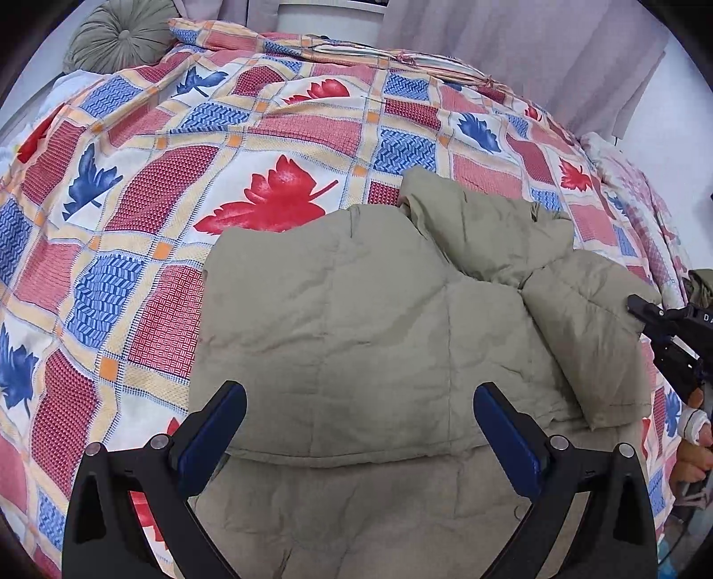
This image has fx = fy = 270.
At what distance from the camera does the point at (452, 119) appear? Answer in cm. A rough figure will do. Just the number.

38

At what distance from the camera does the point at (423, 442) appear? Answer in cm. A rough figure will do. Just the number.

17

At what distance from the camera does the point at (464, 299) appear? Answer in cm. A rough figure will do. Just the number.

23

At what distance from the camera does the point at (218, 99) appear? Answer in cm. A rough figure will do. Just the number.

30

At what distance from the camera does the point at (373, 255) appear? Answer in cm. A rough figure will do. Just the number.

23

